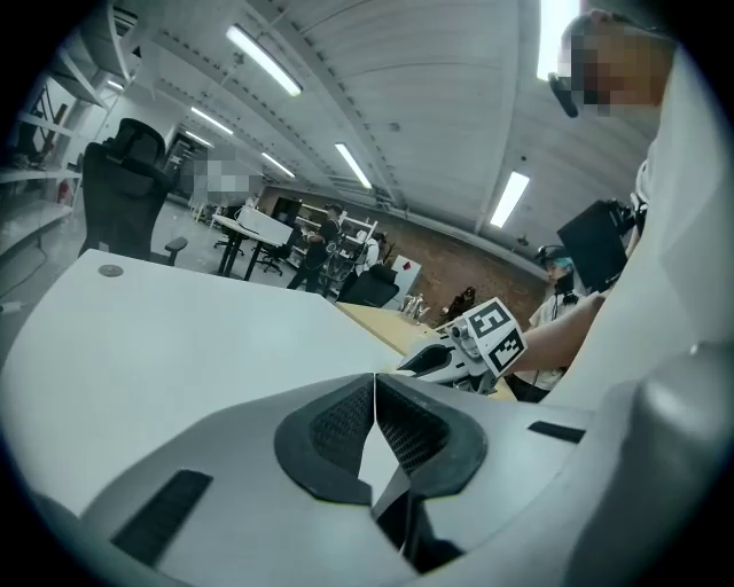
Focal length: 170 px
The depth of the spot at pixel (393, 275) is 181 cm.
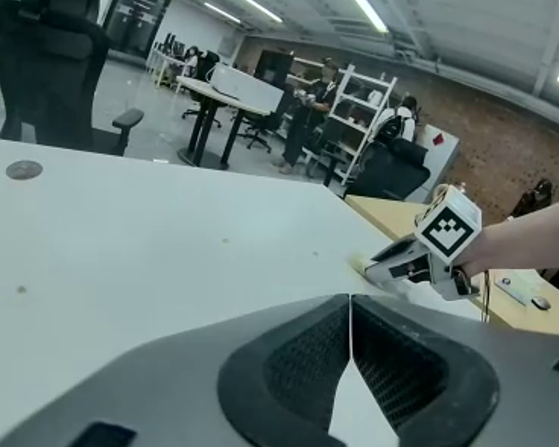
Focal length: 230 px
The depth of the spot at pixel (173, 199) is 38 cm.
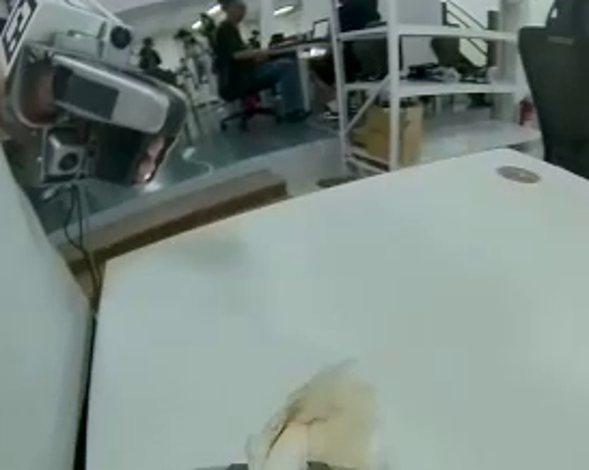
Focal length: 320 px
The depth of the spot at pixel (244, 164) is 243 cm.
